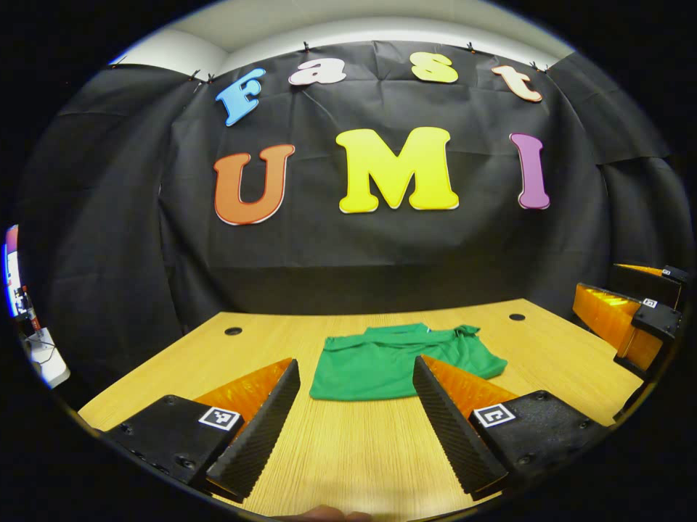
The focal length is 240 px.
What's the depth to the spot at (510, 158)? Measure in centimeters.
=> Its depth is about 53.9 centimeters.
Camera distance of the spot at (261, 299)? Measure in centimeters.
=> Looks like 68.6 centimeters.
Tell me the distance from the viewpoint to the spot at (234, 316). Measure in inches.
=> 26.7 inches or so.
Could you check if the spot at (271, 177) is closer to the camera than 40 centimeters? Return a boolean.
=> false
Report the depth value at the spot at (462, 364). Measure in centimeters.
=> Somewhere near 35.1 centimeters.
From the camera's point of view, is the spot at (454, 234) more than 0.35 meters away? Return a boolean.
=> true
